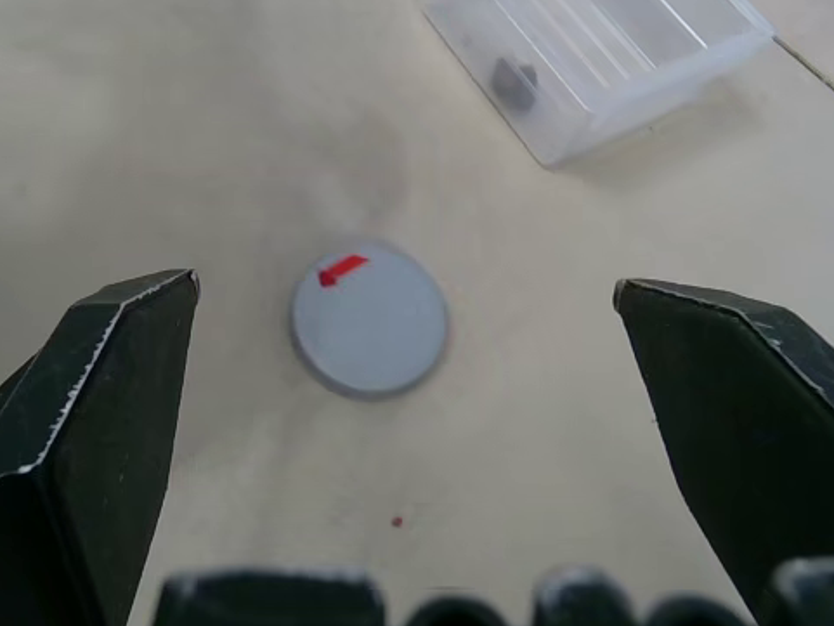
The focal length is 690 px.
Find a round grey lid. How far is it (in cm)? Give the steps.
Position in the image: (370, 325)
Edge pixels: (299, 346), (441, 296)
Span in pixels = √((441 − 299)² + (346 − 296)²) = 151 px
True span ≈ 4.8 cm
Depth = focal length × true span ÷ span in pixels = 690 × 4.8 ÷ 151 = 21.9 cm
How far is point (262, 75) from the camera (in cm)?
24.9
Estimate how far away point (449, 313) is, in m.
0.216
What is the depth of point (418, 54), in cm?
27.3
